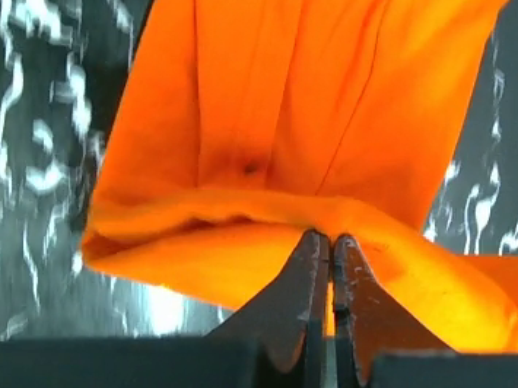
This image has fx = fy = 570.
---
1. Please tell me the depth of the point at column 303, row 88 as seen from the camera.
12.4 inches
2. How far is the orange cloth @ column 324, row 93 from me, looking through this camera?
12.6 inches
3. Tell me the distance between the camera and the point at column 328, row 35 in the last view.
12.3 inches
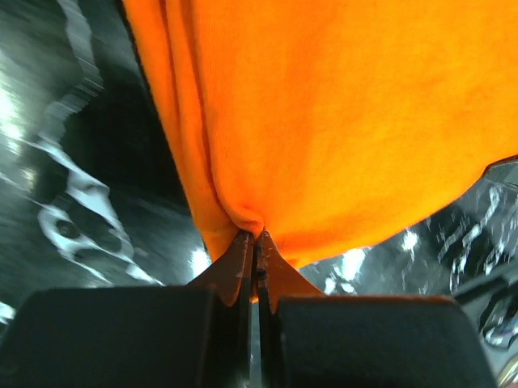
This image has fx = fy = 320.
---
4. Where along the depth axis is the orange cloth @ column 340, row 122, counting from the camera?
5.9 inches
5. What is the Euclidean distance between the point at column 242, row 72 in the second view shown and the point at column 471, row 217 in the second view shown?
9.7 inches
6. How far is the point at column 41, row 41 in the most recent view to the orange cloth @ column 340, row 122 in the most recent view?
4.6 inches
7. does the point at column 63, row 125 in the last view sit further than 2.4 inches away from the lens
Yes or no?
yes
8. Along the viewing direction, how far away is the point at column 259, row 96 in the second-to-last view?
11.9 inches
